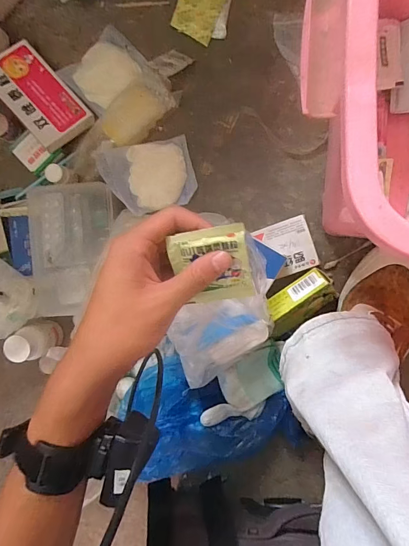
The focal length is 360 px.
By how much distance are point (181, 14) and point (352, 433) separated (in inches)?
20.99

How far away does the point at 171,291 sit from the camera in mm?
245

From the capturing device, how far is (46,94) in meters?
0.491

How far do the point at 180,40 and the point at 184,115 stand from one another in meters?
0.101

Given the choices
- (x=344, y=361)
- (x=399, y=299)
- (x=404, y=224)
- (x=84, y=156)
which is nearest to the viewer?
(x=404, y=224)

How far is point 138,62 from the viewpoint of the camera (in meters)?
0.493

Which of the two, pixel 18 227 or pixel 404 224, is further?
pixel 18 227

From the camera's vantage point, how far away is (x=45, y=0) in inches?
19.79

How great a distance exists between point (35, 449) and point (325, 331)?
277mm

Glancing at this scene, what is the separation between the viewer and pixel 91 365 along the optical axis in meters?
0.236

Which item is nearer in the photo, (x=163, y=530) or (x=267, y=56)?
(x=163, y=530)

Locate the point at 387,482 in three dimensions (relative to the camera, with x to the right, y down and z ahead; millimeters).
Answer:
(105, 120, 206)

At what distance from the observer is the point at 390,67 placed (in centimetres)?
41.5

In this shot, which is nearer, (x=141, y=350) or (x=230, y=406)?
(x=141, y=350)

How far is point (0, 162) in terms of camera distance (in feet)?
1.747

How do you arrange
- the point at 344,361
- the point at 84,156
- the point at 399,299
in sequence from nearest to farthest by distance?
the point at 344,361 → the point at 399,299 → the point at 84,156

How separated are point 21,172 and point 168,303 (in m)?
0.435

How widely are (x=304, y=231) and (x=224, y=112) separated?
0.651 ft

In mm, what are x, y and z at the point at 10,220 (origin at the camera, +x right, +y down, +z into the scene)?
(-270, -72, 500)

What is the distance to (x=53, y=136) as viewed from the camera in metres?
0.487

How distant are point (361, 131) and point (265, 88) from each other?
311mm

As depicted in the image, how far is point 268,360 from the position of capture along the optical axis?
479 millimetres

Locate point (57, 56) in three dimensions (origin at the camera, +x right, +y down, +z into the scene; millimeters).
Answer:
(-211, -310, 516)
